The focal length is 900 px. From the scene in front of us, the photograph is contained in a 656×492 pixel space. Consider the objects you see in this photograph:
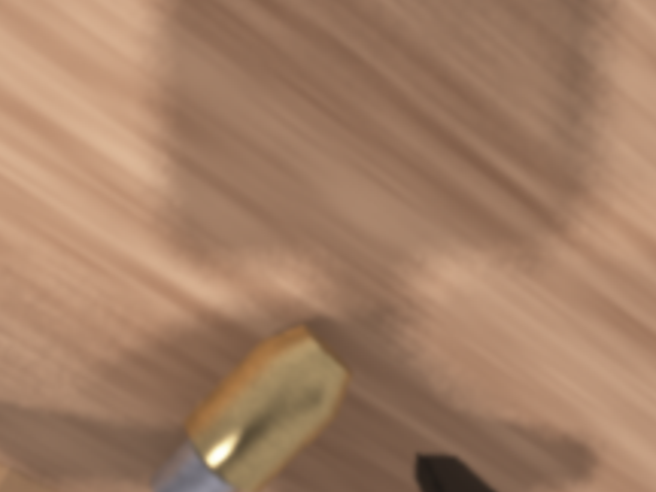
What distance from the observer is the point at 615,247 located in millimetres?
173

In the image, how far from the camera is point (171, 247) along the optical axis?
0.155 meters

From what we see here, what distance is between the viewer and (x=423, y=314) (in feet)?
0.552

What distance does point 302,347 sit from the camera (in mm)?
150

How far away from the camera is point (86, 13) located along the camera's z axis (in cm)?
14.3

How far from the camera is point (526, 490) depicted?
0.599 feet

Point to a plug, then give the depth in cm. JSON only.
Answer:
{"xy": [253, 423], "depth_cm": 14.7}
